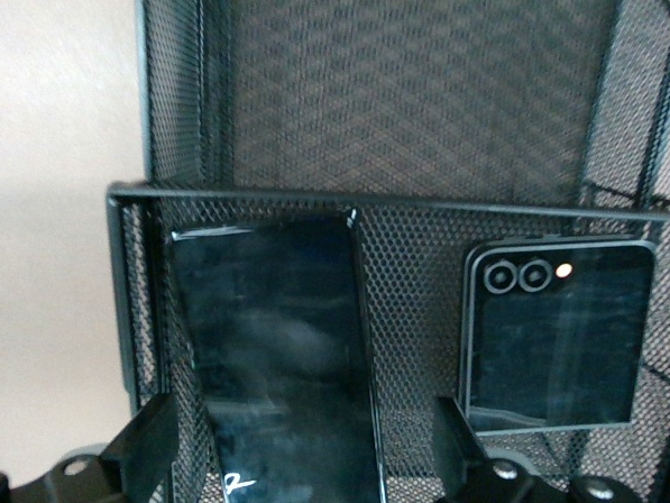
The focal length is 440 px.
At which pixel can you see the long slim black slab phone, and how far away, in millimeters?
(280, 359), 175 millimeters

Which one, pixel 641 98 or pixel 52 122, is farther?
pixel 52 122

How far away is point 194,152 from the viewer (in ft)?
0.722

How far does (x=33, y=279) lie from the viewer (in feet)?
0.990

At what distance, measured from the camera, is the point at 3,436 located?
33.4 centimetres

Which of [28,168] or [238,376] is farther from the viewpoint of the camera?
[28,168]

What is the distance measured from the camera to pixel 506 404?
0.186 metres

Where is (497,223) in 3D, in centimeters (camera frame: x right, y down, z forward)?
(6.8, -1.1, 18.0)

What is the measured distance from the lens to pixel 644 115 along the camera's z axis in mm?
243

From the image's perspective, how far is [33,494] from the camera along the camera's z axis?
0.338 feet

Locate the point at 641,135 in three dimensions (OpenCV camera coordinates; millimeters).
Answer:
(176, -67, 245)

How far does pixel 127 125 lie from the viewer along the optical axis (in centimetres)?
27.7

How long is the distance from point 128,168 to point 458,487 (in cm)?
26.6

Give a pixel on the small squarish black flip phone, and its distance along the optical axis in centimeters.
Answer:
(557, 341), 17.8 centimeters

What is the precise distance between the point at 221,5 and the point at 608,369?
272mm

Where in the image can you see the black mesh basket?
(403, 199)

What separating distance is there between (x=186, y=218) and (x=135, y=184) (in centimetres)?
2.1

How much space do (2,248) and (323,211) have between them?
0.852 ft

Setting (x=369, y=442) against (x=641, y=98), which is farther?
(x=641, y=98)

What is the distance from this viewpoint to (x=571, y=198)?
297mm
